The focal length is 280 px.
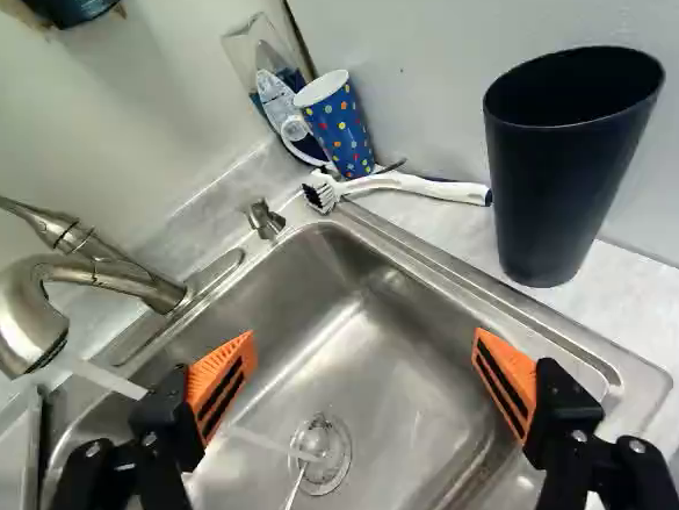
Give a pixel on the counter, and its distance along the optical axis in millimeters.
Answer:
(647,321), 195 millimeters

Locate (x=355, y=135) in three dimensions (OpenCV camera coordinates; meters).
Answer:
(0.026, -0.180, 0.430)

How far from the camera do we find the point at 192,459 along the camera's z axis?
11.7 centimetres

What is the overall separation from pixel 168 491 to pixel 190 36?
0.539 metres

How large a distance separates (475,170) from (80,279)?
0.466m

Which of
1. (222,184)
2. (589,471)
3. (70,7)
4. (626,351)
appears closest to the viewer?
(589,471)

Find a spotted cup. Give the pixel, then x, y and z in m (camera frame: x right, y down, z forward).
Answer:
(337, 126), at (-0.002, -0.183, 0.409)

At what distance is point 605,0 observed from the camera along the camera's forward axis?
15.5cm

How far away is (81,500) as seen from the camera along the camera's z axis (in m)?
0.085

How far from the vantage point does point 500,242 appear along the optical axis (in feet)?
0.802

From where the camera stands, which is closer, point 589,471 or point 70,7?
point 589,471

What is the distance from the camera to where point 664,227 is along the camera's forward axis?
19.8 centimetres

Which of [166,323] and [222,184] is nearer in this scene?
[166,323]

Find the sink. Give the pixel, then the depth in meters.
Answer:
[385, 332], 0.500 meters

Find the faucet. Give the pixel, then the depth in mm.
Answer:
(95, 272), 336 mm

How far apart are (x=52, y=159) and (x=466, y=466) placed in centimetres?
68.0

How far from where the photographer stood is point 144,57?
41.1 centimetres

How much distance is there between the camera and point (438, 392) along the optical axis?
402mm

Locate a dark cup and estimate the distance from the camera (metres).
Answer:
(573,158), 0.143 metres

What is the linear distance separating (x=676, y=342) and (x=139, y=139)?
65.8 cm

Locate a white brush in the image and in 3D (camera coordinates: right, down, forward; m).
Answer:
(414, 186), at (0.106, -0.095, 0.388)

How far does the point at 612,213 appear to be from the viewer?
228 mm

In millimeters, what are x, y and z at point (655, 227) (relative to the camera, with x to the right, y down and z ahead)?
(259, -24, 204)
